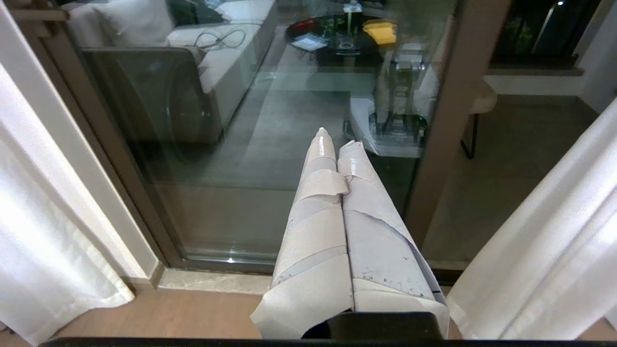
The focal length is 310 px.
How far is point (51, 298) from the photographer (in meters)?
1.08

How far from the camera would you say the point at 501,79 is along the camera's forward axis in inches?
83.91

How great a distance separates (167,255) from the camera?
1.23 m

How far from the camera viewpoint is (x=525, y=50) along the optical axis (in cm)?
207.0

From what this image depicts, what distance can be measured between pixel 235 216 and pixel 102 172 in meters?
0.43

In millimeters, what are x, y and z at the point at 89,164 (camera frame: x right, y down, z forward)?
(-624, -50, 875)

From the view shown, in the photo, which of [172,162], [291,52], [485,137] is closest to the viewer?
[291,52]

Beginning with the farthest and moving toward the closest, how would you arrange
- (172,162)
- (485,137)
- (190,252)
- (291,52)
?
(485,137) → (190,252) → (172,162) → (291,52)

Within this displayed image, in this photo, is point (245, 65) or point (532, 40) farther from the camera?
point (532, 40)

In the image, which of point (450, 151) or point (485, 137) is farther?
point (485, 137)

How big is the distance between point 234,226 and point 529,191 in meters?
1.48

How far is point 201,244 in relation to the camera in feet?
4.04

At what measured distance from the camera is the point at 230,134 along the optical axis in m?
0.84

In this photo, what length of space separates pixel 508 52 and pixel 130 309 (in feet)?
8.65

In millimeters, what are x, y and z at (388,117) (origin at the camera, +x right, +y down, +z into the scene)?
(191, -154, 745)

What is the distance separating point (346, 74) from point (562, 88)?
87.16 inches

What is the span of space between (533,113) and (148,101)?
88.54 inches

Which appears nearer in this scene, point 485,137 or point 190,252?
point 190,252

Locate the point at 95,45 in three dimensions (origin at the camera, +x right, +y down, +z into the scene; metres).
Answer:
(-0.489, -0.313, 0.702)

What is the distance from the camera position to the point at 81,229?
38.86 inches

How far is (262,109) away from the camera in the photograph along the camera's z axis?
77.9 cm

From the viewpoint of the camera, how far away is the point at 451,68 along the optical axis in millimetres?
624

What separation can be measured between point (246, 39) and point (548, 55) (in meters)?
2.32
